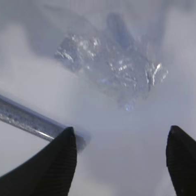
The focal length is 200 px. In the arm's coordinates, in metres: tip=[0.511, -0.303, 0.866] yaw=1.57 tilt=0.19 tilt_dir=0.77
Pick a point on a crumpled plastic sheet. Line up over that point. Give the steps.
Crumpled plastic sheet: pixel (114, 67)
Where the gripper would land: (108, 76)
Gap right in the picture ≈ 0.005 m
Gap up in the picture ≈ 0.008 m
Picture right, in the arm's axes = (cos(yaw), sin(yaw)) = (cos(1.57), sin(1.57)) = (0.001, 1.000)
Picture up, in the arm's axes = (-sin(yaw), cos(yaw)) = (-1.000, 0.001)
Move = gap right × picture right + gap up × picture up = 0.005 × (0.001, 1.000) + 0.008 × (-1.000, 0.001) = (-0.008, 0.005) m
Target = tip + move = (0.511, -0.303) + (-0.008, 0.005) = (0.503, -0.298) m
Distance to move = √((-0.008)² + 0.005²) = 0.009 m
Lined up before the move (within 0.02 m)? 0.009 < 0.02, so yes
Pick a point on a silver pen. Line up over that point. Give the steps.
Silver pen: pixel (30, 118)
Where the gripper would land: (108, 76)
Gap right in the picture ≈ -0.072 m
Gap up in the picture ≈ -0.032 m
Picture right, in the arm's axes = (cos(yaw), sin(yaw)) = (cos(1.57), sin(1.57)) = (0.001, 1.000)
Picture up, in the arm's axes = (-sin(yaw), cos(yaw)) = (-1.000, 0.001)
Move = gap right × picture right + gap up × picture up = -0.072 × (0.001, 1.000) + (-0.032) × (-1.000, 0.001) = (0.032, -0.072) m
Target = tip + move = (0.511, -0.303) + (0.032, -0.072) = (0.543, -0.375) m
Distance to move = √(0.032² + (-0.072)²) = 0.079 m
Lined up before the move (within 0.02 m)? 0.079 ≥ 0.02, so no
